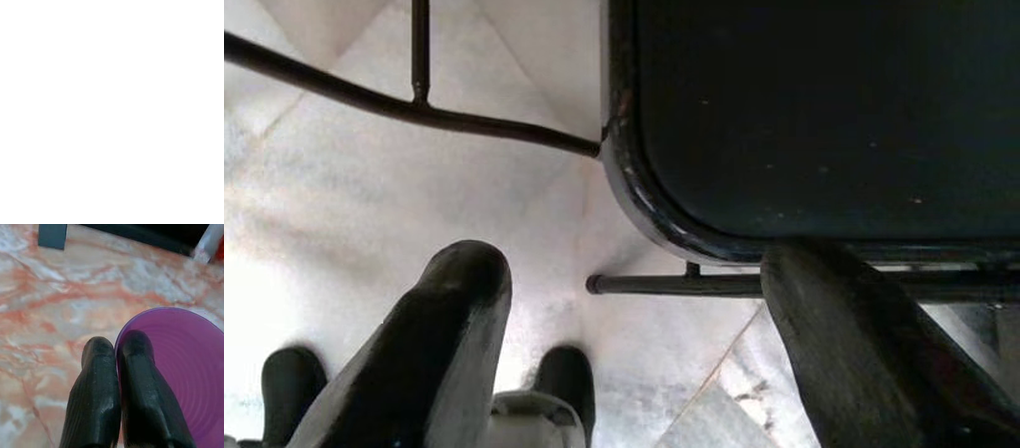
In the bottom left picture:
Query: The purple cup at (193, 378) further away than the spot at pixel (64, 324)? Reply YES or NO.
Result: NO
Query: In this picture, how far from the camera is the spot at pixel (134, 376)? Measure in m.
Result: Around 0.067 metres.
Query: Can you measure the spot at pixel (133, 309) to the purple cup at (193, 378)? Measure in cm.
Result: 27.0 centimetres
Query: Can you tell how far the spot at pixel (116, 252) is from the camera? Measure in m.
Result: It's 0.579 metres away.
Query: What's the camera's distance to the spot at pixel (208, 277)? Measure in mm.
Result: The spot at pixel (208, 277) sits about 659 millimetres away.
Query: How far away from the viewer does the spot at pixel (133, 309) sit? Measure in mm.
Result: Maybe 387 millimetres.
